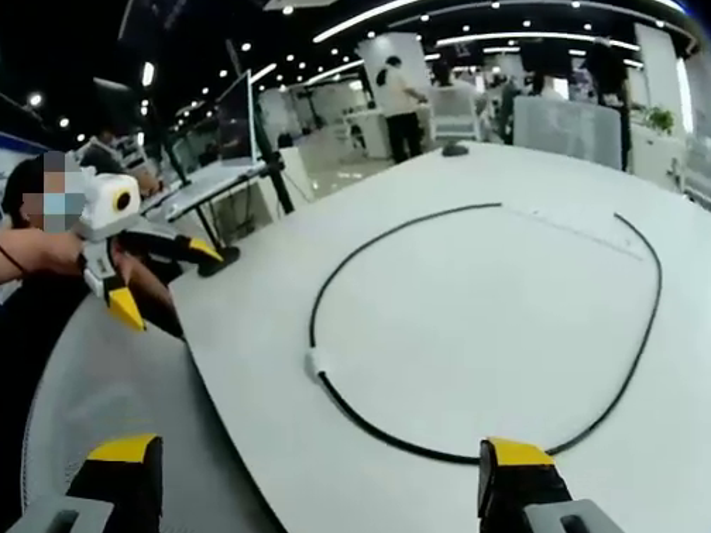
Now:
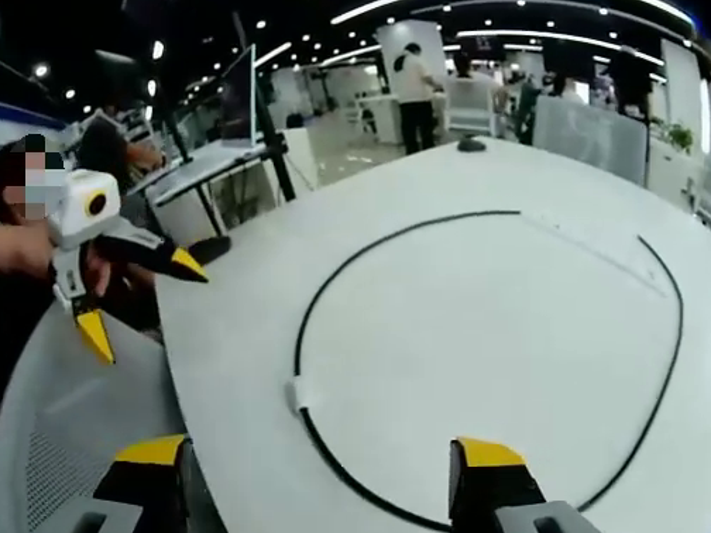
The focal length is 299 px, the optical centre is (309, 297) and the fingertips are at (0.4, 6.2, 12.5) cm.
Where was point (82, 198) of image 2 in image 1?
[110, 195]
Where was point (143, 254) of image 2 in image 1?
[162, 245]
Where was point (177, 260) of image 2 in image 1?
[194, 246]
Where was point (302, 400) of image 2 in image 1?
[319, 366]
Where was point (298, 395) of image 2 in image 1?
[315, 362]
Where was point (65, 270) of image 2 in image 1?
[95, 257]
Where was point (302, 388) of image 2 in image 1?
[318, 356]
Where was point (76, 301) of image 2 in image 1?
[107, 281]
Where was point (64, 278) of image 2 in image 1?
[94, 264]
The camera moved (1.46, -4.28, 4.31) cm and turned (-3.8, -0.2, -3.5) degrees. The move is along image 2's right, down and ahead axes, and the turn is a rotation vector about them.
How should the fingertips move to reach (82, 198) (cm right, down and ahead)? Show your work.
Same point in image 1: (110, 195)
Lens distortion: too large to triangulate
Depth by eye ≈ 20.0 cm
Right of the camera ≈ -20.4 cm
Down from the camera ≈ -9.0 cm
Offset = (right, down, depth) − fingertips = (-20.4, -9.0, 20.0) − (0.4, 6.2, 12.5) = (-20.8, -15.2, 7.5) cm
Would the fingertips close on that exact spot? no
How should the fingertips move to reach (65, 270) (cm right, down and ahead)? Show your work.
Same point in image 1: (95, 257)
Lens distortion: too large to triangulate
Depth by eye ≈ 21.0 cm
Right of the camera ≈ -22.9 cm
Down from the camera ≈ -2.6 cm
Offset = (right, down, depth) − fingertips = (-22.9, -2.6, 21.0) − (0.4, 6.2, 12.5) = (-23.3, -8.8, 8.5) cm
Would the fingertips close on that exact spot? no
